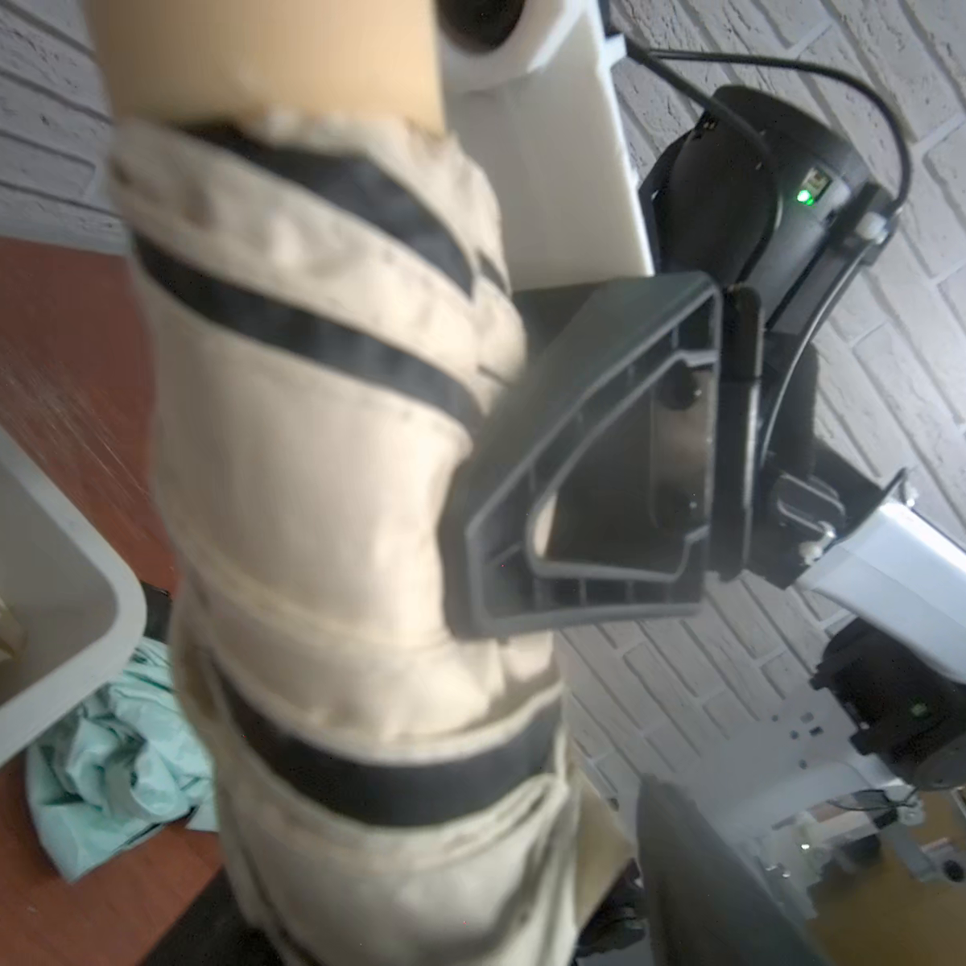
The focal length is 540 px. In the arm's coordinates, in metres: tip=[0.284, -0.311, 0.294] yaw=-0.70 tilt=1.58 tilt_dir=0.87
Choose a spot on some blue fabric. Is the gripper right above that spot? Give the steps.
Blue fabric: pixel (116, 769)
Where the gripper would land: below the picture
Offset right in the picture ≈ -0.021 m
Offset up in the picture ≈ 0.120 m
Picture right, in the arm's axes = (cos(yaw), sin(yaw)) = (cos(-0.70), sin(-0.70)) = (0.765, -0.644)
Picture up, in the arm's axes = (-sin(yaw), cos(yaw)) = (0.644, 0.765)
Move = offset right × picture right + offset up × picture up = -0.021 × (0.765, -0.644) + 0.120 × (0.644, 0.765) = (0.061, 0.105) m
New position = tip + move = (0.284, -0.311) + (0.061, 0.105) = (0.345, -0.206) m
Length of the move = √(0.061² + 0.105²) = 0.121 m
Lined up (within 0.02 m)? 0.121 ≥ 0.02, so no
